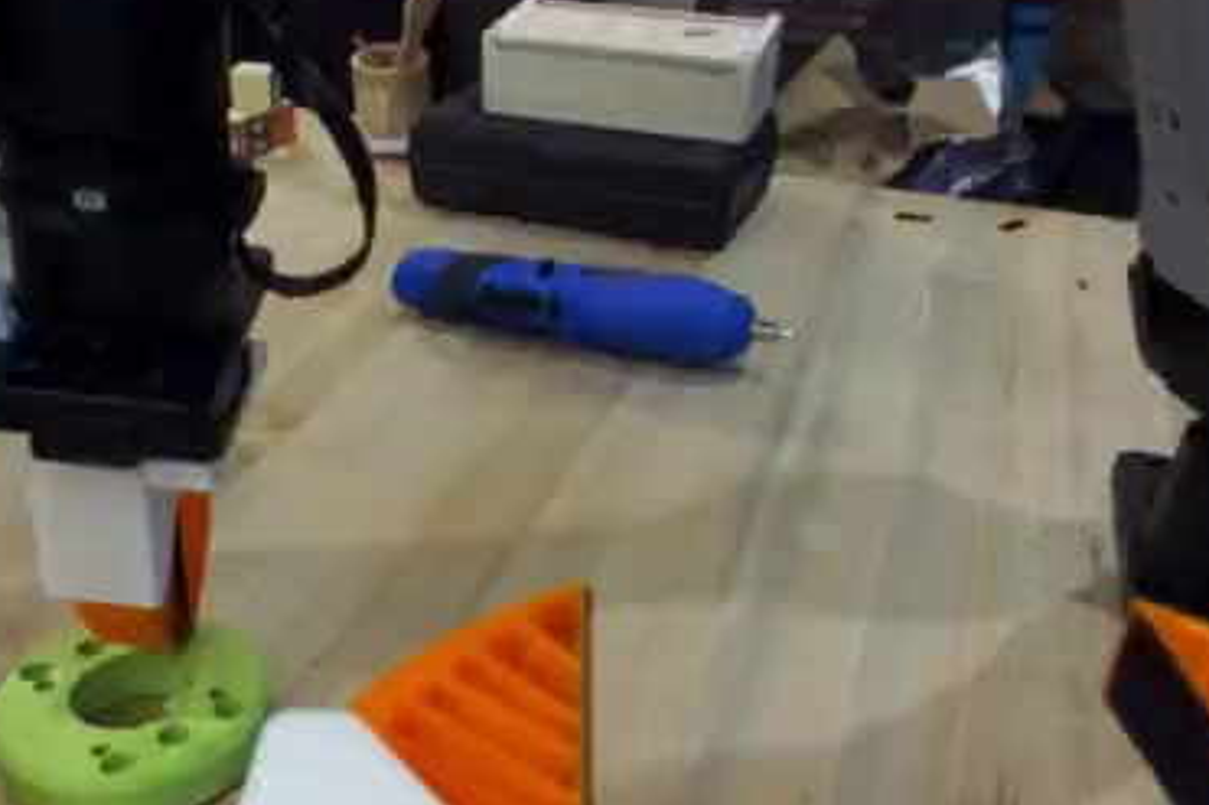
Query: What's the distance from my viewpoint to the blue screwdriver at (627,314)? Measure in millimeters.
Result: approximately 630mm
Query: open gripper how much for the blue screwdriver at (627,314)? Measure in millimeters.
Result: approximately 43mm
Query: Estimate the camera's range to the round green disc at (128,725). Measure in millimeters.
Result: approximately 400mm
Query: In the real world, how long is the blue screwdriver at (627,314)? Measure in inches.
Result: approximately 9.0in
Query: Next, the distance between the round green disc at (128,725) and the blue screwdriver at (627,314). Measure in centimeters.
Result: approximately 34.7cm
